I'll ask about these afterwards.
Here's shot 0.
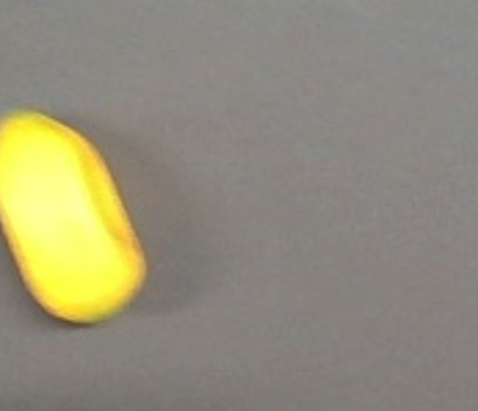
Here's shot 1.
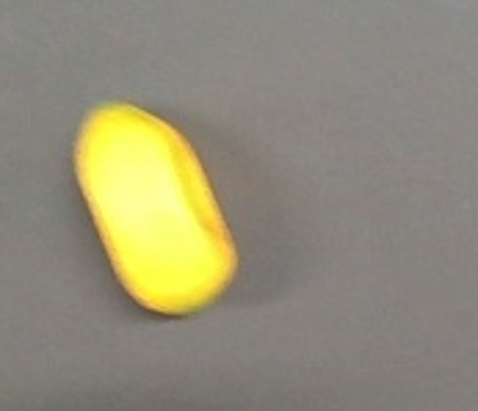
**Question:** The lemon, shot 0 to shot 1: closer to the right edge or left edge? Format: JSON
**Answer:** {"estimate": "right edge"}

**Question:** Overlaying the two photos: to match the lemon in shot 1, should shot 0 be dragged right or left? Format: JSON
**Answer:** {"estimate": "right"}

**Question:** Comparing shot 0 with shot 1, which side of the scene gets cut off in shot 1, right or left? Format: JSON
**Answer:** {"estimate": "right"}

